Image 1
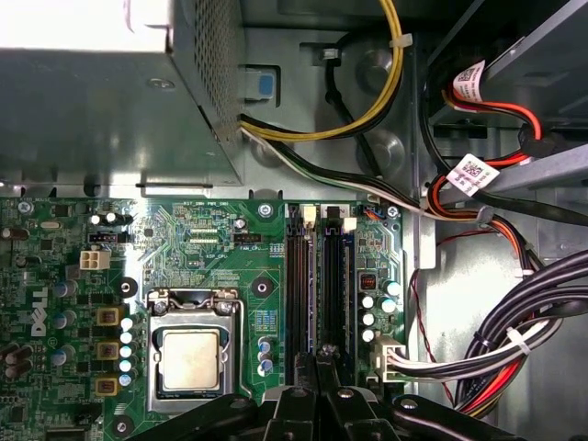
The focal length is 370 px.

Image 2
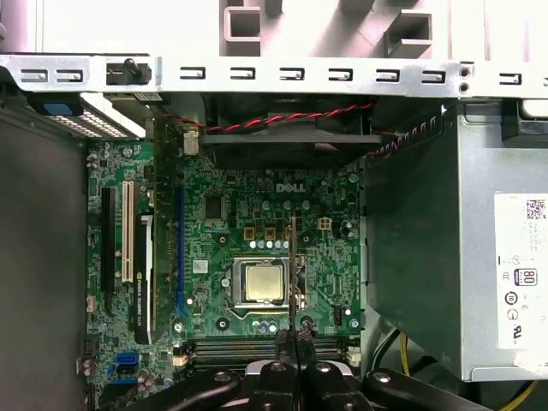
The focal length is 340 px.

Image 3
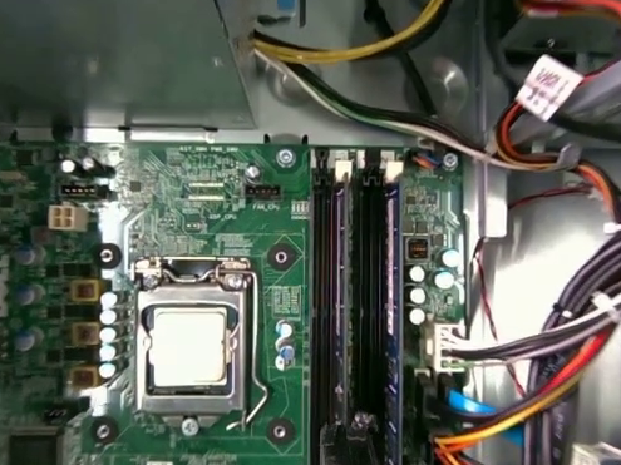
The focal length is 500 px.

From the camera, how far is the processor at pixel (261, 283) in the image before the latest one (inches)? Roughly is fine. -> 12
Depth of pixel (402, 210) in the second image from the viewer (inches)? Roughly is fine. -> 9
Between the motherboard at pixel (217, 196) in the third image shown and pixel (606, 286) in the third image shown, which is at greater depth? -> motherboard at pixel (217, 196) in the third image shown
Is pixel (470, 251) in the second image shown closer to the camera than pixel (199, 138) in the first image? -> No
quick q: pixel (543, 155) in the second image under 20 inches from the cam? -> Yes
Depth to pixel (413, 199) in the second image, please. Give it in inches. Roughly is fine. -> 9
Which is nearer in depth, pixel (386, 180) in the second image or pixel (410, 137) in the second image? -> pixel (410, 137) in the second image
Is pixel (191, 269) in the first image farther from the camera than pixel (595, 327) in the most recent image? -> Yes
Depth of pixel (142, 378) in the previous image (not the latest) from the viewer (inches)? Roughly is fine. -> 11
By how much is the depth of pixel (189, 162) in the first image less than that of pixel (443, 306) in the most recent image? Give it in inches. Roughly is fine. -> 2
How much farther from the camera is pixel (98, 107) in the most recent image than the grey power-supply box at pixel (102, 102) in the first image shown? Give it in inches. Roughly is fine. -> 4
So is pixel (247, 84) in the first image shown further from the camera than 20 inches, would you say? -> No
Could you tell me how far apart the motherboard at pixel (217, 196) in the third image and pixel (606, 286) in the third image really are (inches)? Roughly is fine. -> 6
